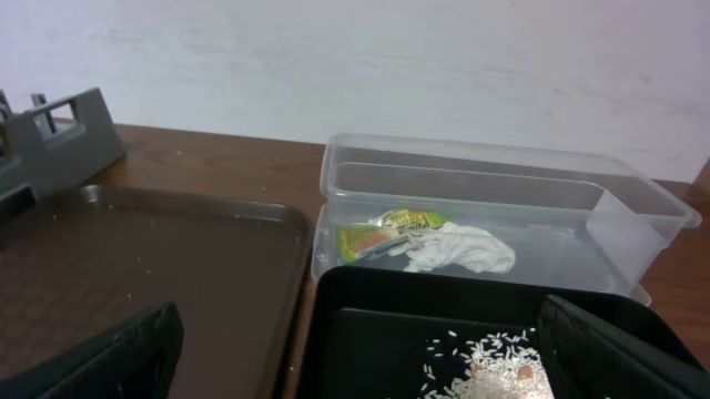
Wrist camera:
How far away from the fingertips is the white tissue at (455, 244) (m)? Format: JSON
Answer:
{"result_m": 0.258}
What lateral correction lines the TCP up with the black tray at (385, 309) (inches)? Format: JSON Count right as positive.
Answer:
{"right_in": 1.1}
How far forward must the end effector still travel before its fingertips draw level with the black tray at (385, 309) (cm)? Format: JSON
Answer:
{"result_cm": 17.2}
